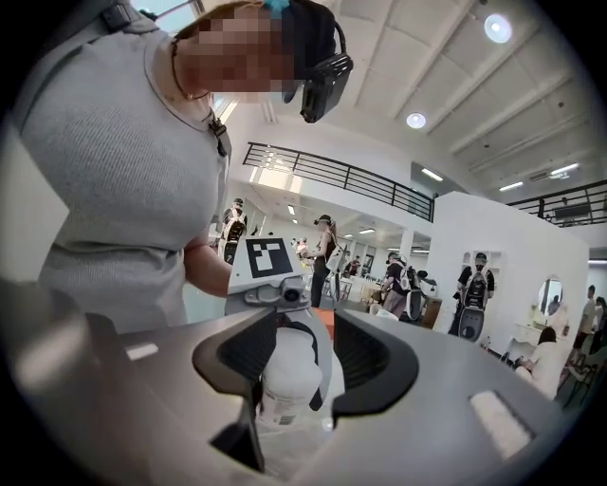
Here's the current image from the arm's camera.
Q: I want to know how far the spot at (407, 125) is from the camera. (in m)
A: 3.79m
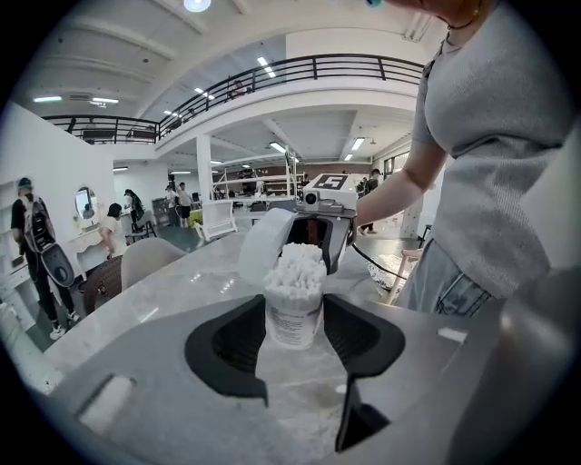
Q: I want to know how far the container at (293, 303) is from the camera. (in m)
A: 0.09m
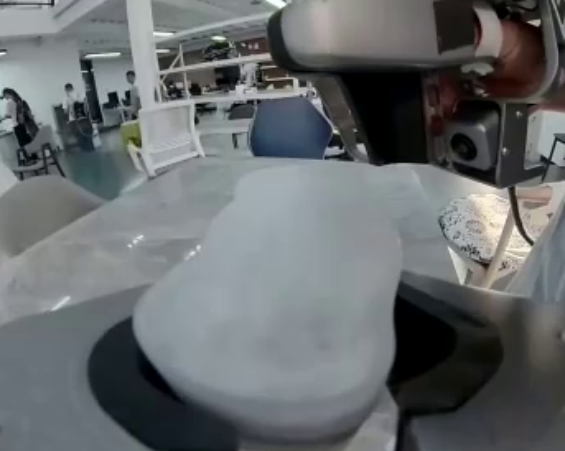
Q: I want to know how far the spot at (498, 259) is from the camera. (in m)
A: 0.59m
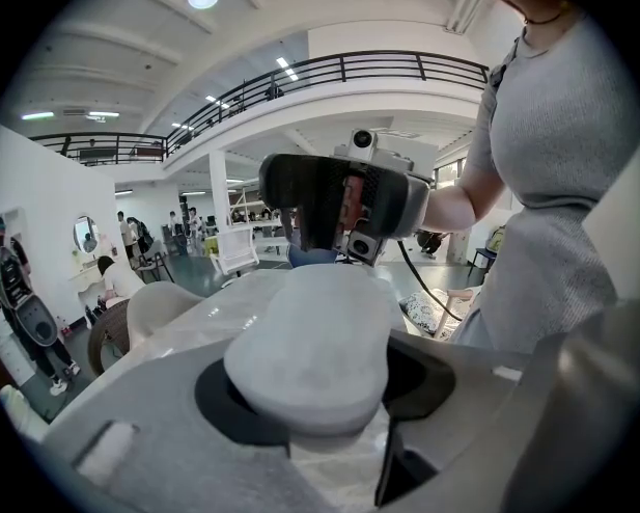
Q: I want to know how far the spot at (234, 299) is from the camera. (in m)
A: 0.53m
